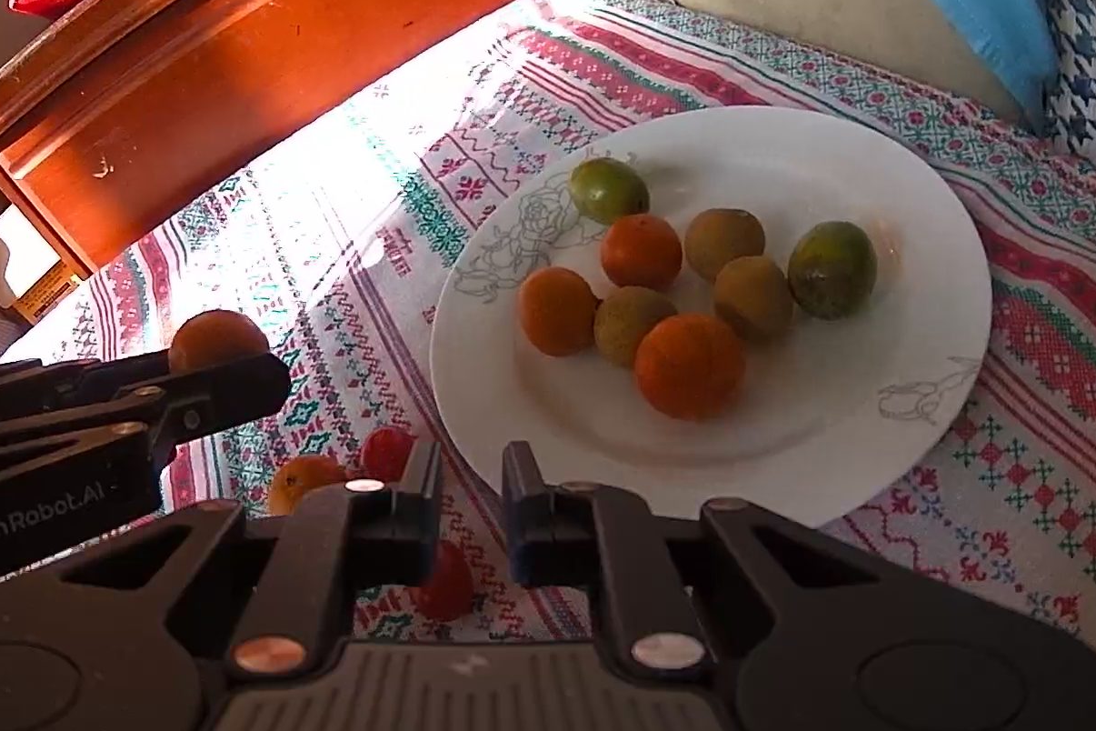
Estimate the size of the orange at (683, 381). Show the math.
Physical span ≈ 3.1 cm
Edges: (672, 417), (706, 316)
Span in pixels = √((706 − 672)² + (417 − 316)²) = 107 px
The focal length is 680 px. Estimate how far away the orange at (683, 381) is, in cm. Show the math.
Depth = focal length × physical span / span in pixels = 680 × 3.1 / 107 = 19.7 cm
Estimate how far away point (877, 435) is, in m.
0.16
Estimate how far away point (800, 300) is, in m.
0.19
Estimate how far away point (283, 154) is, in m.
0.42
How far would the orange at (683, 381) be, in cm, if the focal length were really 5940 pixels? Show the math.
Depth = focal length × physical span / span in pixels = 5940 × 3.1 / 107 = 172.1 cm
